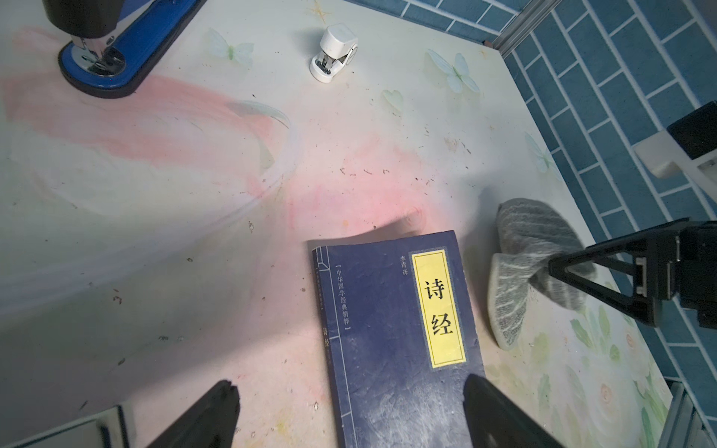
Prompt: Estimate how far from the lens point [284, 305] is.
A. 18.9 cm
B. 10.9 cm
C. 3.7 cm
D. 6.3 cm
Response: A

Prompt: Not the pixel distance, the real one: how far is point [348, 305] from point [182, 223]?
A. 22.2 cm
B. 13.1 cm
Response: B

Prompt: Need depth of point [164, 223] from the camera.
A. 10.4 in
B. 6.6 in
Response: B

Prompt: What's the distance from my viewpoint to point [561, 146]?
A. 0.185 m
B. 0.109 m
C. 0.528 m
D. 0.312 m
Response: C

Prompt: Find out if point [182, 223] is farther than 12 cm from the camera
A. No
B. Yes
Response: B

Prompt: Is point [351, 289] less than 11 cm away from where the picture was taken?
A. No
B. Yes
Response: A

